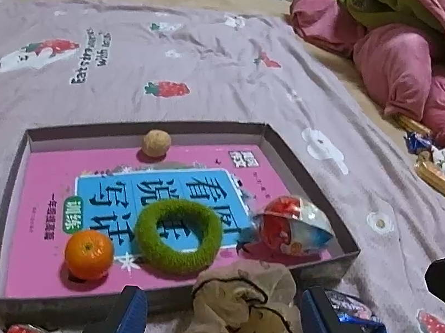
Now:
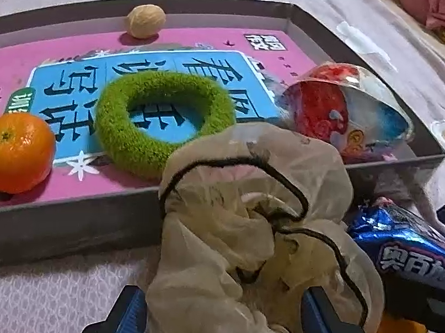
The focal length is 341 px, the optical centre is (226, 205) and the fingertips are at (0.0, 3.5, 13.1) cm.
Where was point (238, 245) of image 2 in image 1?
[230, 314]
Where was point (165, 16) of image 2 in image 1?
[171, 138]
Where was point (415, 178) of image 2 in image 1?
[337, 268]
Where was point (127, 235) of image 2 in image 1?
[163, 306]
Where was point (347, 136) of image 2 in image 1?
[290, 246]
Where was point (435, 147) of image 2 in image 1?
[353, 246]
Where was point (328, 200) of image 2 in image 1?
[280, 293]
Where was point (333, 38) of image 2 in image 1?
[293, 158]
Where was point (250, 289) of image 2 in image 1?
out of view
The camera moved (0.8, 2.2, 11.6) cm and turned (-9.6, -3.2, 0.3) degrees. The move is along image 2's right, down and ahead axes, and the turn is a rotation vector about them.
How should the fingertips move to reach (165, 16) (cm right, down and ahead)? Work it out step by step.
In image 1: (171, 138)
Lens distortion: too large to triangulate
Depth by eye ≈ 26.9 cm
Right of the camera ≈ -5.5 cm
Down from the camera ≈ -17.0 cm
From the fingertips = (right, down, depth) - fingertips = (-5.5, -17.0, 26.9) - (0.0, 3.5, 13.1) = (-5.5, -20.5, 13.8) cm
Between the fingers? no
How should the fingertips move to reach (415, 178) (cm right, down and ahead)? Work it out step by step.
In image 1: (337, 268)
Lens distortion: too large to triangulate
Depth by eye ≈ 17.0 cm
Right of the camera ≈ 10.6 cm
Down from the camera ≈ -1.5 cm
From the fingertips = (right, down, depth) - fingertips = (10.6, -1.5, 17.0) - (0.0, 3.5, 13.1) = (10.6, -5.0, 3.9) cm
Between the fingers? no
